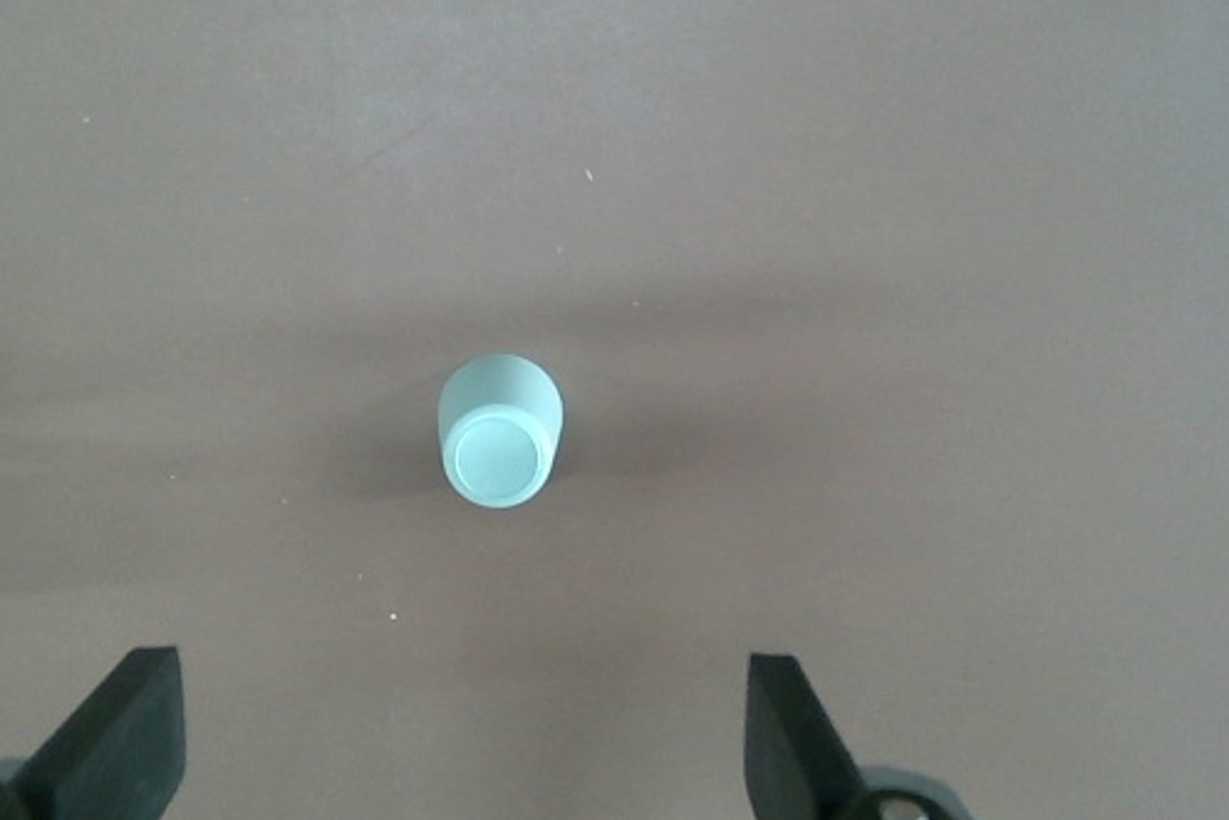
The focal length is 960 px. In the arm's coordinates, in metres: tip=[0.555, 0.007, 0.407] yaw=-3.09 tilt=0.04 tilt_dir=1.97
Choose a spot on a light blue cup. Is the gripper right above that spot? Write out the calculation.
Light blue cup: at (501, 412)
Where the gripper would land: (504, 324)
Gap right in the image ≈ -0.002 m
Gap up in the image ≈ -0.033 m
Image right, in the arm's axes = (cos(yaw), sin(yaw)) = (cos(-3.09), sin(-3.09)) = (-0.999, -0.052)
Image up, in the arm's axes = (-sin(yaw), cos(yaw)) = (0.052, -0.999)
Move = gap right · image right + gap up · image up = -0.002 · (-0.999, -0.052) + (-0.033) · (0.052, -0.999) = (0.000, 0.033) m
Target = tip + move = (0.555, 0.007) + (0.000, 0.033) = (0.555, 0.040) m
Distance to move = √(0.000² + 0.033²) = 0.033 m
Lined up (within 0.02 m)? 0.033 ≥ 0.02, so no
